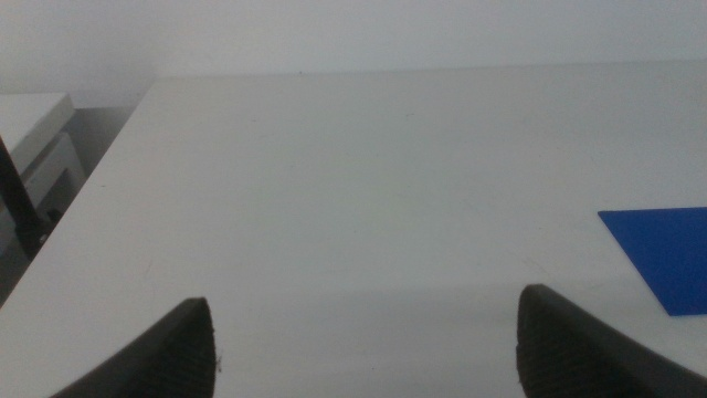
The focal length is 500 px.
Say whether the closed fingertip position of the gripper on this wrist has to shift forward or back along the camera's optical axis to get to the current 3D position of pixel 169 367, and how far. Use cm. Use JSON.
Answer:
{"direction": "back", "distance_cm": 2.5}

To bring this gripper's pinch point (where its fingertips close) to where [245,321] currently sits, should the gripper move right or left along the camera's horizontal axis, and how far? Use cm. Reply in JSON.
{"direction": "left", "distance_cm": 6.7}

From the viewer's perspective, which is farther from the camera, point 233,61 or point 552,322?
point 233,61

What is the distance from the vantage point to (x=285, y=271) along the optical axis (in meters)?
0.329

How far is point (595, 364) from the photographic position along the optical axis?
0.280 feet

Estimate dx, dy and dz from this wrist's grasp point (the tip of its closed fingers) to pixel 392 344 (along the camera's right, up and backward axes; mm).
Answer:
(18, -49, -158)

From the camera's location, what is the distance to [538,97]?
56.4cm

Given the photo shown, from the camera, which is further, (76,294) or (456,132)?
(456,132)

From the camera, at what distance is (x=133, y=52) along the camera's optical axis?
1.977 ft

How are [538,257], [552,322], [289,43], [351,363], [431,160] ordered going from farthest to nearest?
1. [289,43]
2. [431,160]
3. [538,257]
4. [351,363]
5. [552,322]

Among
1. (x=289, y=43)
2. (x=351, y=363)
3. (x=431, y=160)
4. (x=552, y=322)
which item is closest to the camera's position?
(x=552, y=322)

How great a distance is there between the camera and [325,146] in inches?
18.61

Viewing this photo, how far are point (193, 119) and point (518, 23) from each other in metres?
0.392

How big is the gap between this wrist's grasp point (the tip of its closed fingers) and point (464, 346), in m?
0.174

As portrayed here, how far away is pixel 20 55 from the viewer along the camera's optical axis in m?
0.600

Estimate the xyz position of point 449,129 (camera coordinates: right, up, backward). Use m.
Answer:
(0.096, 0.069, -0.500)

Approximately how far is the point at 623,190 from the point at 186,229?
1.117 ft

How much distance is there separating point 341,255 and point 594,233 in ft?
0.587

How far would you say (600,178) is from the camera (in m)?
0.416

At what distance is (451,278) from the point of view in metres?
0.321

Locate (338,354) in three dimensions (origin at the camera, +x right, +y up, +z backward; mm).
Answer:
(-8, -85, -273)

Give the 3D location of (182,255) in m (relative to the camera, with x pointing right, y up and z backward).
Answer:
(-0.117, -0.039, -0.344)

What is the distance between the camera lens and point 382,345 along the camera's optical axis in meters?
0.278

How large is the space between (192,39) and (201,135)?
0.163 m

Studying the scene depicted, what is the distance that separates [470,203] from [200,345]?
1.011ft

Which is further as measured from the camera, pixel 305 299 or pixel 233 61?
pixel 233 61

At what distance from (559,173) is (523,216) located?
77 millimetres
